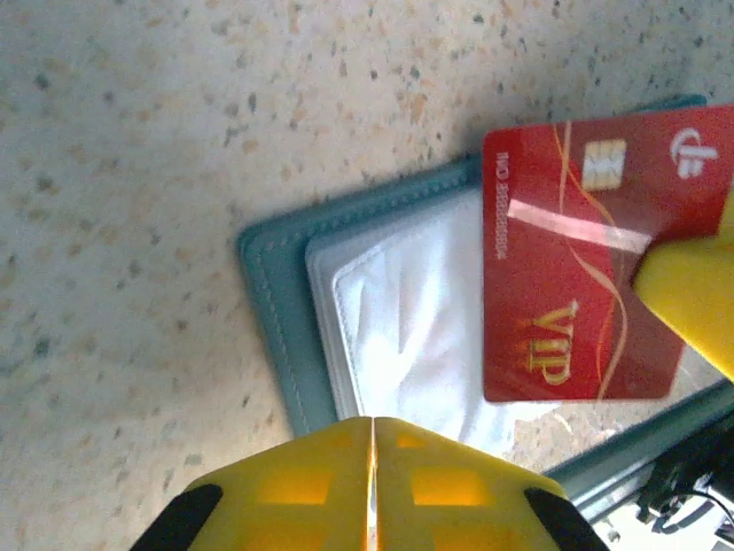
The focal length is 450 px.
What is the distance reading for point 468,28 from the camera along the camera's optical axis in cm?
9.6

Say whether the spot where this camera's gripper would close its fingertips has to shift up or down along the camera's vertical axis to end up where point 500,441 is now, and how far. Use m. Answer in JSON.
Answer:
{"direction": "down", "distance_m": 0.027}

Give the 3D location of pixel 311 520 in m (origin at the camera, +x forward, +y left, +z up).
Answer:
(0.057, 0.007, -0.032)

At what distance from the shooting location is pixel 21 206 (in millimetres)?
70

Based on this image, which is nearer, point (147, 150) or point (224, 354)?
point (147, 150)

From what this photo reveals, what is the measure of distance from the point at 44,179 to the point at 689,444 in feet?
1.356

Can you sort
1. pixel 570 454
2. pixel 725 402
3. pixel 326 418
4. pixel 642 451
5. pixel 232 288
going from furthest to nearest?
pixel 725 402 → pixel 642 451 → pixel 570 454 → pixel 326 418 → pixel 232 288

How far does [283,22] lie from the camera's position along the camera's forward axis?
7.8cm

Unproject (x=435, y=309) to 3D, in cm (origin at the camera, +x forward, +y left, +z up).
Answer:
(11.6, -1.8, -0.9)

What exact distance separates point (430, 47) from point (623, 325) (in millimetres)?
89

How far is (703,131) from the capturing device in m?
0.096

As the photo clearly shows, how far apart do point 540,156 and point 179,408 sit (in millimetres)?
100

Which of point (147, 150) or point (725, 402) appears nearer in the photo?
point (147, 150)

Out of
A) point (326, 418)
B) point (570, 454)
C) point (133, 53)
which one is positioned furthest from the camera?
point (570, 454)

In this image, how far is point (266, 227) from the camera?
92 millimetres

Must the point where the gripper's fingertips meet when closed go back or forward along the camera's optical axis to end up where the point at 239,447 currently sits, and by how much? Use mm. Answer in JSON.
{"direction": "forward", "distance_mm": 20}

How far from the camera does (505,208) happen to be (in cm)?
11.0

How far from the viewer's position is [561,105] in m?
0.120

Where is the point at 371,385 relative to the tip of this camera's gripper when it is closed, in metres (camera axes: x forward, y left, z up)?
(0.023, 0.000, 0.006)

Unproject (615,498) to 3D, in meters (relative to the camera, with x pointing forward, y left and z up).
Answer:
(0.308, -0.174, -0.156)

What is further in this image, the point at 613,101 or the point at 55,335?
the point at 613,101

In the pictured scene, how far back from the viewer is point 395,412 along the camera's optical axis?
124 millimetres

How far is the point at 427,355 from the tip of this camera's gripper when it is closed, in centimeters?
3.5

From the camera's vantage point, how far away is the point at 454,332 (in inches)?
4.85

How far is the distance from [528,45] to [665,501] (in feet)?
1.242

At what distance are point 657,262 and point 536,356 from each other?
4.1 cm

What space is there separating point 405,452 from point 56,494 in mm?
76
